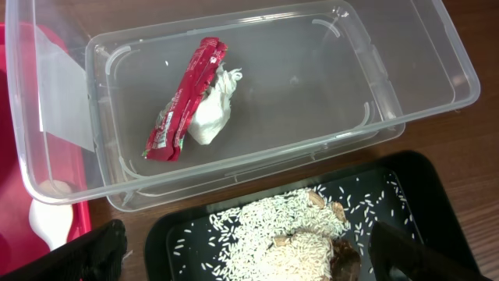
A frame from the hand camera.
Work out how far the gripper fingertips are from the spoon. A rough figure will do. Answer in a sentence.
The Euclidean distance from the gripper fingertips to the spoon is 210 millimetres.
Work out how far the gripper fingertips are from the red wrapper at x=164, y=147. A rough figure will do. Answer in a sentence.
The Euclidean distance from the gripper fingertips to the red wrapper is 137 millimetres.
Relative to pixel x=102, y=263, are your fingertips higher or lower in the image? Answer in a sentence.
In the image, the fingertips appear higher than pixel x=102, y=263.
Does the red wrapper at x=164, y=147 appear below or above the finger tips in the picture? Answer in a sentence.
In the picture, the red wrapper at x=164, y=147 is above the finger tips.
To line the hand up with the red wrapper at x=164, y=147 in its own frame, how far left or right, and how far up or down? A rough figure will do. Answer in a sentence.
To center the red wrapper at x=164, y=147 on the tool axis, the gripper moves 70 millimetres to the left and 22 millimetres down.
